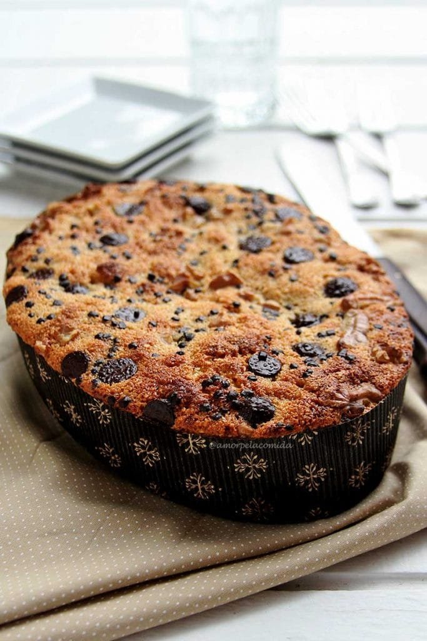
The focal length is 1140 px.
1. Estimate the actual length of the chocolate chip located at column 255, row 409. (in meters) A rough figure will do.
Roughly 0.02 m
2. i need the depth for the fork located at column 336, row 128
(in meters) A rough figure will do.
Roughly 0.84 m
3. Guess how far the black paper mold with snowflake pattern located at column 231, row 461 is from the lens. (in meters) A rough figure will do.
Roughly 0.48 m
